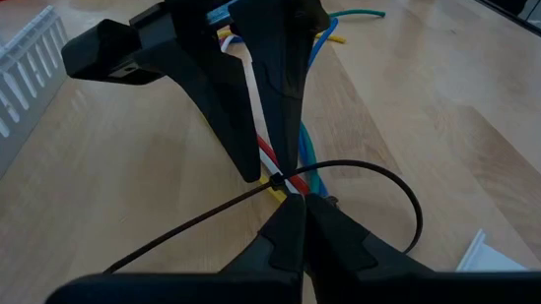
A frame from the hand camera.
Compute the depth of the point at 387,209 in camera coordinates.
16.2 cm

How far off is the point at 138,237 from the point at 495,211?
17.8 cm

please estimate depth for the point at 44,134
20.8 cm

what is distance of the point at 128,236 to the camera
15.0 cm

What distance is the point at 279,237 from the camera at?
7.2 cm

